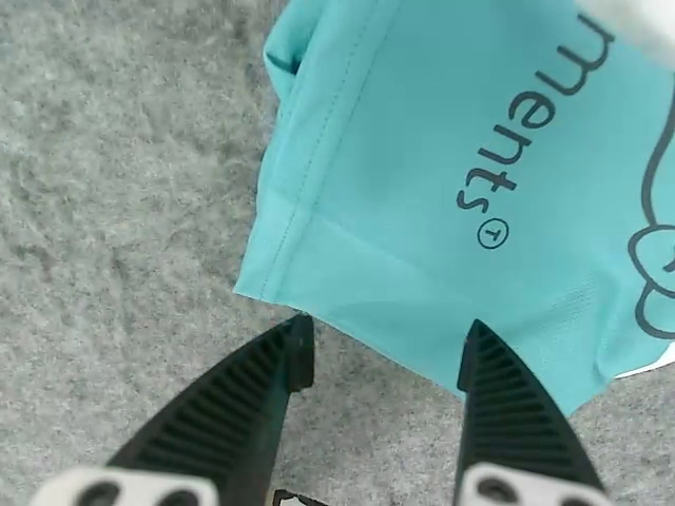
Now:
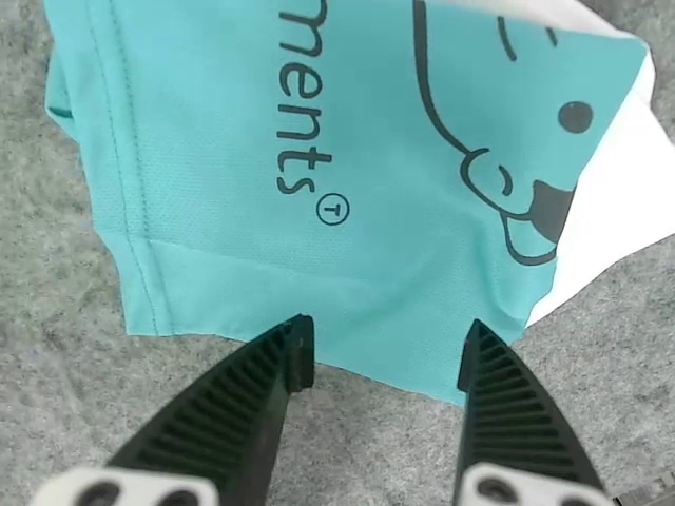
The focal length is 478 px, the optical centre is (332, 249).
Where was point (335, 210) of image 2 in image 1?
[495, 235]
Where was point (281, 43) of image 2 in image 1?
[538, 72]
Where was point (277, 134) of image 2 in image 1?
[479, 151]
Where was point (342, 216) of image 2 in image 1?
[497, 242]
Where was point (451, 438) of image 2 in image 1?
hidden
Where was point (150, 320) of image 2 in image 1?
[260, 284]
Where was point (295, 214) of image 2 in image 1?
[458, 228]
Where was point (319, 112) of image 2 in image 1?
[529, 142]
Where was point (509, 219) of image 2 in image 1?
[654, 292]
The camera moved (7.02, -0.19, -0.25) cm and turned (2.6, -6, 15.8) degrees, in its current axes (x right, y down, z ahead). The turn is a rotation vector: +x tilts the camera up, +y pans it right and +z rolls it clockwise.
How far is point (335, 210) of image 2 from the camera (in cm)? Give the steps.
Match in image 1: (495, 235)
Lens distortion: small
With the camera's turn undone = (495, 235) rotated by (-2.6, 6, -15.8) degrees = (545, 204)
Disparity in x = 545 − 335 = 210 px
Pixels from centre = 545 − 332 = 213 px
Depth = (focal length × move right − pixels from centre × move ahead) ÷ disparity = (478 × 7.02 − 213 × (-0.25)) ÷ 210 = (3355.56 − (-53.25)) ÷ 210 = 3408.81 ÷ 210 = 16.2 cm
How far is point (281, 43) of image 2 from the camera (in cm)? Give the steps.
Match in image 1: (538, 72)
Lens distortion: small
With the camera's turn undone = (538, 72) rotated by (-2.6, 6, -15.8) degrees = (539, 31)
Disparity in x = 539 − 281 = 258 px
Pixels from centre = 539 − 332 = 207 px
Depth = (focal length × move right − pixels from centre × move ahead) ÷ disparity = (478 × 7.02 − 207 × (-0.25)) ÷ 258 = (3355.56 − (-51.75)) ÷ 258 = 3407.31 ÷ 258 = 13.2 cm
